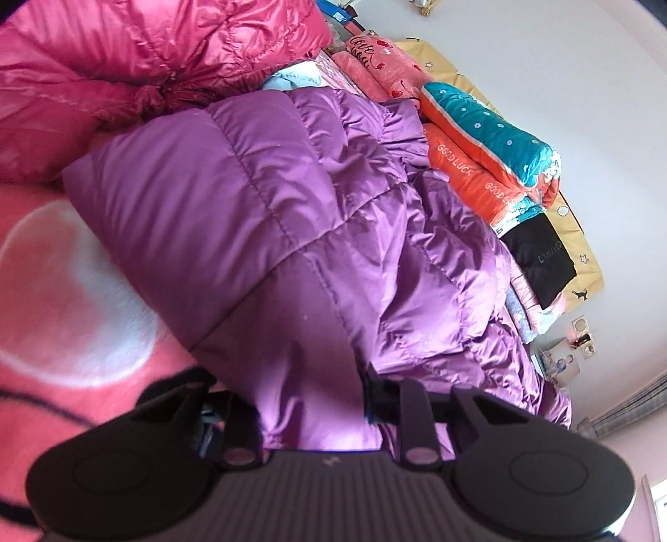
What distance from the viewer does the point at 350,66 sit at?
1233 mm

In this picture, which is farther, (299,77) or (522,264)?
(522,264)

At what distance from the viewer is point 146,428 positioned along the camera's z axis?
6.5cm

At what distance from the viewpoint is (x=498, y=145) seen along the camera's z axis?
891mm

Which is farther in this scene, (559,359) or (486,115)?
(559,359)

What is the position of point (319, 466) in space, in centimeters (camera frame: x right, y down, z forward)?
(-0.3, 3.7, 5.9)

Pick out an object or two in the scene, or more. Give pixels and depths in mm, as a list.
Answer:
- black cloth (541, 258): 1042 mm
- pink heart pillow (374, 49): 1167 mm
- orange blanket (471, 166): 1018 mm

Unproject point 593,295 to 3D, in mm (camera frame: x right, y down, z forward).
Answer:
(1332, 18, 1165)

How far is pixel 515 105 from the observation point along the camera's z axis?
127.6 centimetres

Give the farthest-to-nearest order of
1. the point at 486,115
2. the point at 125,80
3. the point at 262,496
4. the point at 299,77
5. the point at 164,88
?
the point at 486,115 → the point at 299,77 → the point at 164,88 → the point at 125,80 → the point at 262,496

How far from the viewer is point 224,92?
201 mm

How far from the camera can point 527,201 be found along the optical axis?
1.032 m

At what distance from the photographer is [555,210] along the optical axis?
121.7cm

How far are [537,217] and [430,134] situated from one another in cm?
58.5

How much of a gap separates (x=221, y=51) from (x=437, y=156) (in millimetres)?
1101

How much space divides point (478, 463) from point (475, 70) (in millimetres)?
2044

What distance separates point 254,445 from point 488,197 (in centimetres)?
114.7

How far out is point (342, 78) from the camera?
3.584 ft
